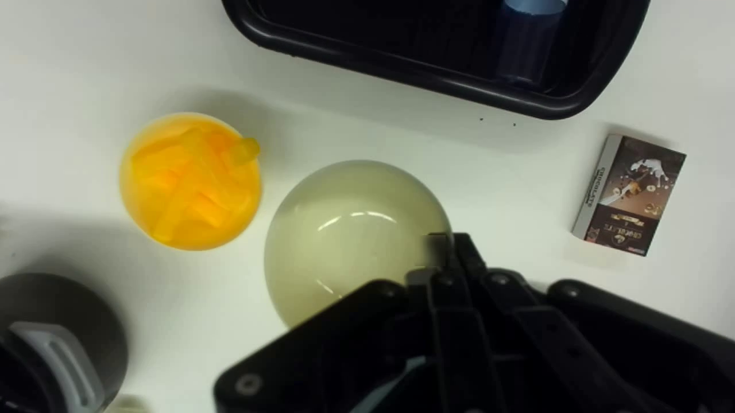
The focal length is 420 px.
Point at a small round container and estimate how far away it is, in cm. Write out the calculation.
Position in the image: (192, 186)
Edge pixels: (119, 181), (261, 181)
Size in the image = 261 - 119 = 142 px
Actual size: about 8.0 cm
Distance from the camera = focal length * actual size / size in the image = 420 * 8.0 / 142 = 23.7 cm
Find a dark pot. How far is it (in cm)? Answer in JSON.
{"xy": [64, 321], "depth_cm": 25.1}
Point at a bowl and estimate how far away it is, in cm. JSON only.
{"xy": [356, 241], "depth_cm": 21.2}
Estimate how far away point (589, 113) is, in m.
0.295
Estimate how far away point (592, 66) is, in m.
0.263
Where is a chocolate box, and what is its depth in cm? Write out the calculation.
Position in the image: (631, 195)
Edge pixels: (608, 247), (648, 141)
Size in the image = sqrt((648 - 608)^2 + (247 - 141)^2) = 113 px
Actual size: about 7.6 cm
Distance from the camera = focal length * actual size / size in the image = 420 * 7.6 / 113 = 28.2 cm
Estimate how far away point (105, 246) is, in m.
0.290
